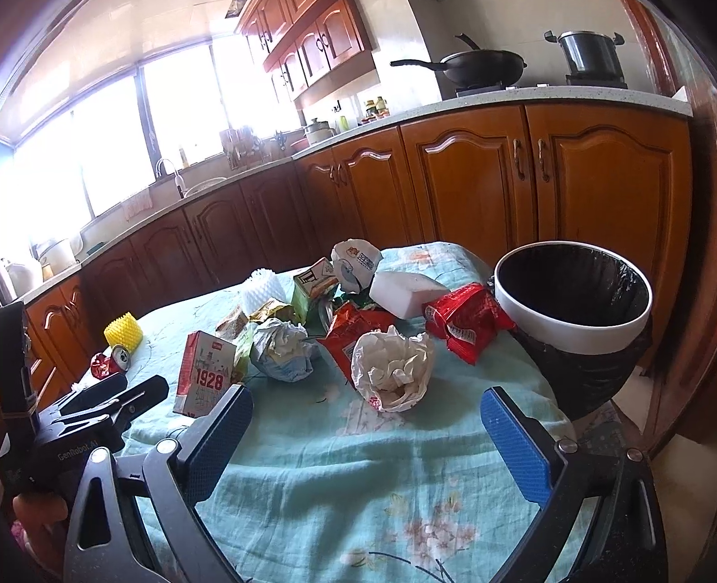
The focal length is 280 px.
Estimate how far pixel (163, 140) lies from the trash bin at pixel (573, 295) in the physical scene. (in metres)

I get 2.411 meters.

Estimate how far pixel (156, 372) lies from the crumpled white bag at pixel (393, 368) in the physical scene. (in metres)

I get 0.387 meters.

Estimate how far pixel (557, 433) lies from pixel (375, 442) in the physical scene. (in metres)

I get 0.129 meters.

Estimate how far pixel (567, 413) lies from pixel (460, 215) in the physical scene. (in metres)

I get 0.755 meters.

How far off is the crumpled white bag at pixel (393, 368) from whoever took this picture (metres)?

About 0.197 meters.

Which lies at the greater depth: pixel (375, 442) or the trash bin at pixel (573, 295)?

Looks like the trash bin at pixel (573, 295).

